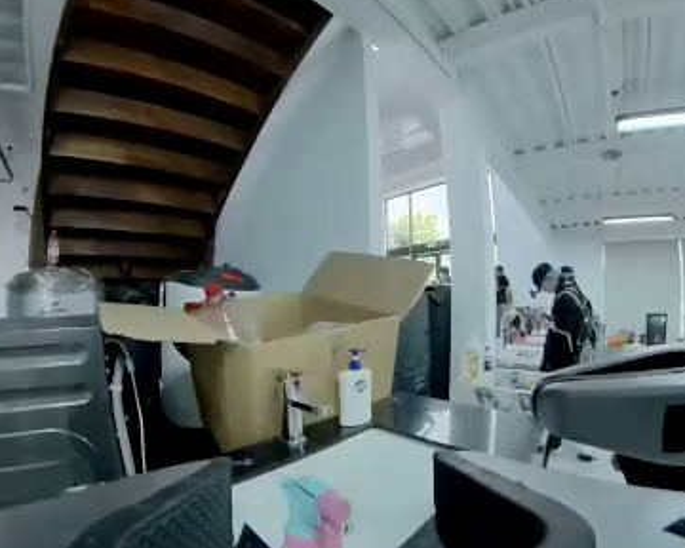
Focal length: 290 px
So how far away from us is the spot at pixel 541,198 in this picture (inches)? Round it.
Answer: 166 inches.
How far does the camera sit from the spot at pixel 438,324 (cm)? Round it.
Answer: That's 186 centimetres.
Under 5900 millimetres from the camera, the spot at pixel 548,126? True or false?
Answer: True.
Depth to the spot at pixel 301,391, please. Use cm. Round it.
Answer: About 63 centimetres.
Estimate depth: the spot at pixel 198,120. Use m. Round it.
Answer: The camera is 1.58 metres from the spot at pixel 198,120.
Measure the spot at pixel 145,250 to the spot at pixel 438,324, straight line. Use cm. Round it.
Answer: roughly 223 centimetres
